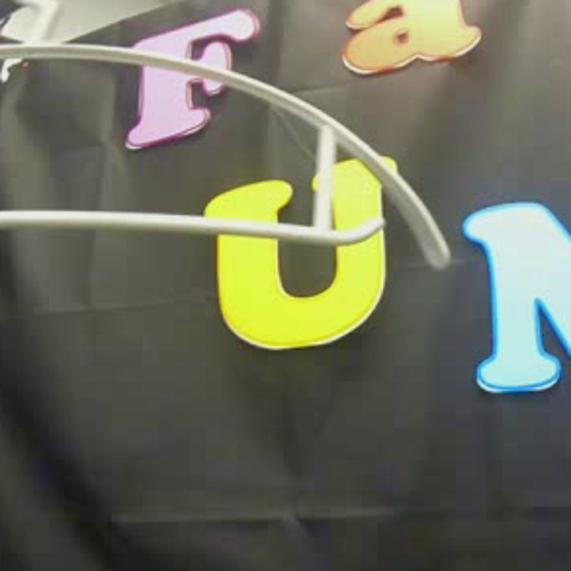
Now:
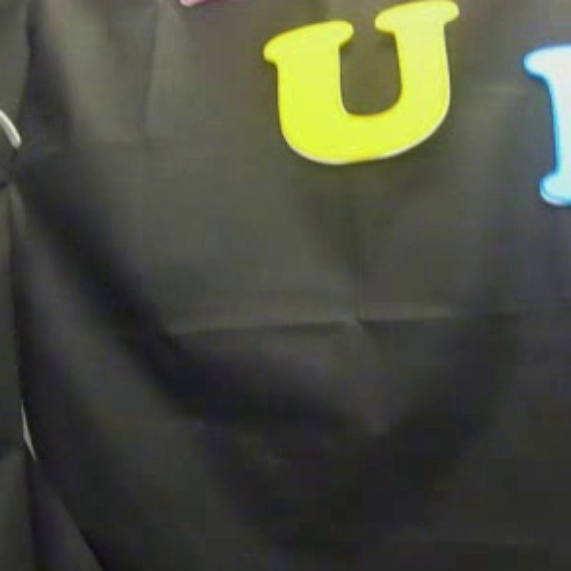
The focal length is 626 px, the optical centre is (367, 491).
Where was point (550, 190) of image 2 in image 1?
[487, 377]
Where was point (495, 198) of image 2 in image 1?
[432, 386]
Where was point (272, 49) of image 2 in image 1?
[214, 210]
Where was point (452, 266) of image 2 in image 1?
[387, 462]
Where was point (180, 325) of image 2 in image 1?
[126, 512]
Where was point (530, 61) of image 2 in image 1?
[470, 224]
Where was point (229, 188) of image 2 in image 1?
[170, 373]
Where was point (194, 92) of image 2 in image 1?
[137, 256]
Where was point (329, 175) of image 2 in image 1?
[268, 362]
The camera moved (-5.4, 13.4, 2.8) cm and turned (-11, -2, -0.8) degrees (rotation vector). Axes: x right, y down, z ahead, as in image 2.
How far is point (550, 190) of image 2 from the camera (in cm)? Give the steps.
In image 1: (487, 377)
Lens distortion: too large to triangulate
Depth by eye: about 70.3 cm
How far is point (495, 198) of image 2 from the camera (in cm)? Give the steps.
In image 1: (432, 386)
Lens distortion: too large to triangulate
Depth by eye: about 72.3 cm
